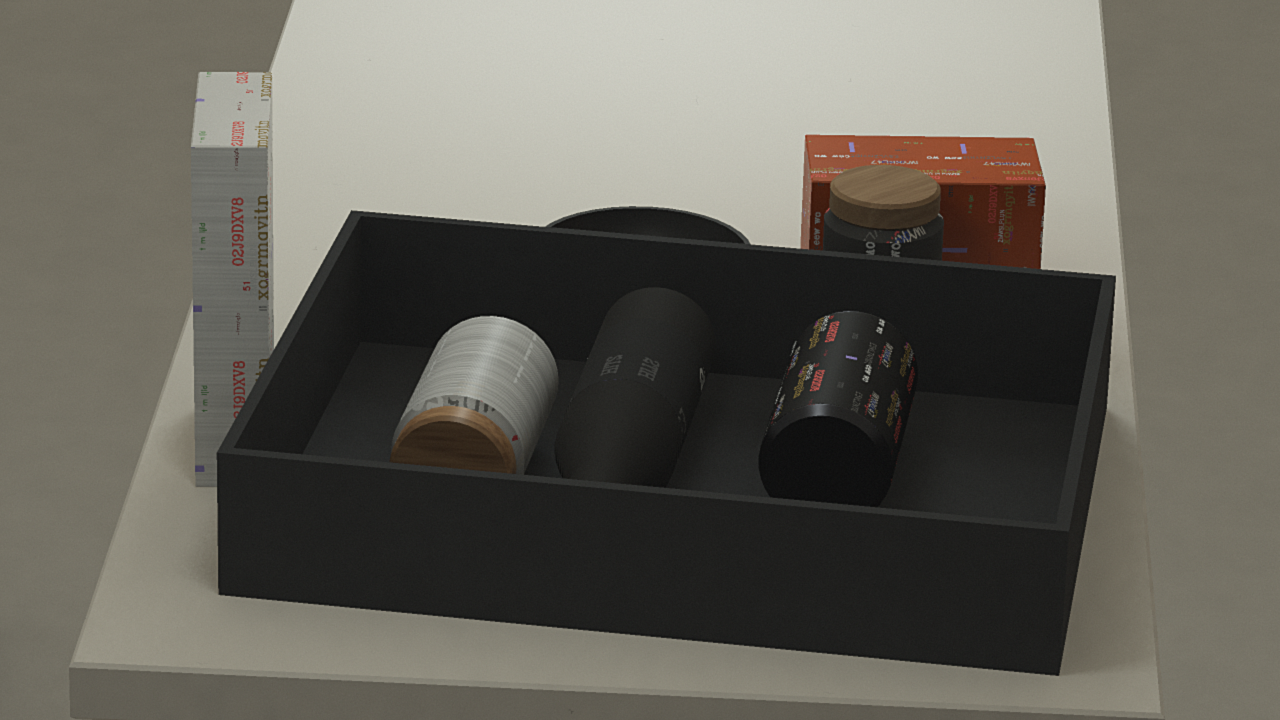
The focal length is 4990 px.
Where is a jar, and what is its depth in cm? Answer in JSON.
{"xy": [479, 399], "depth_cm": 241.8}
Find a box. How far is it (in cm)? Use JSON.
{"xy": [230, 252], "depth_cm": 242.3}
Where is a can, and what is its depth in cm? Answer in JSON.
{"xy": [840, 412], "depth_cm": 241.7}
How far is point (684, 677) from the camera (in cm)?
230.6
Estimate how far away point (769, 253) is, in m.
2.574
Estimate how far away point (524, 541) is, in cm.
233.2
